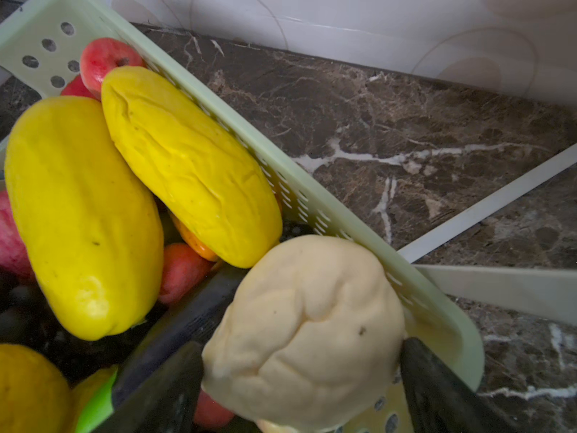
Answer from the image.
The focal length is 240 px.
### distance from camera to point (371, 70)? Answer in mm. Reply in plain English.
About 214 millimeters.

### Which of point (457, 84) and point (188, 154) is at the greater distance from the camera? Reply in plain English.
Probably point (457, 84).

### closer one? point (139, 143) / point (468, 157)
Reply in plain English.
Point (139, 143), I think.

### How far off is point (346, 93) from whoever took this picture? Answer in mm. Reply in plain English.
Roughly 212 millimeters from the viewpoint.

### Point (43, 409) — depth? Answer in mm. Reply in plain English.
It's roughly 107 millimeters from the lens.

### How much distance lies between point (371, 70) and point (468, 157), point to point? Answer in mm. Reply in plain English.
Just about 109 millimeters.

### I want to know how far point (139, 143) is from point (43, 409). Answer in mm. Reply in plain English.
111 millimeters

